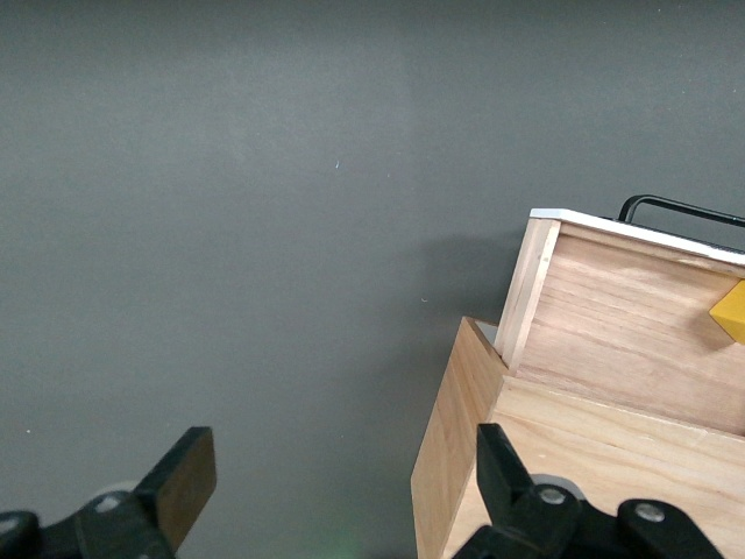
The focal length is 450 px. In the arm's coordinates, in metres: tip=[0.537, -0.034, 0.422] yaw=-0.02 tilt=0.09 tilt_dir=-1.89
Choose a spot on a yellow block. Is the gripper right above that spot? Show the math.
Yellow block: pixel (728, 311)
Spot straight below the gripper: (377, 273)
Gap right in the image ~ 0.346 m
Gap up in the image ~ -0.019 m
Image right, in the arm's axes = (cos(yaw), sin(yaw)) = (cos(-0.02), sin(-0.02)) = (1.000, -0.020)
Image up, in the arm's axes = (-sin(yaw), cos(yaw)) = (0.020, 1.000)
Move = gap right * image right + gap up * image up = 0.346 * (1.000, -0.020) + (-0.019) * (0.020, 1.000) = (0.346, -0.026) m
New position = tip + move = (0.537, -0.034) + (0.346, -0.026) = (0.883, -0.060) m
Length of the move = sqrt(0.346**2 + (-0.026)**2) = 0.347 m
Lined up (within 0.02 m)? 0.347 >= 0.02, so no
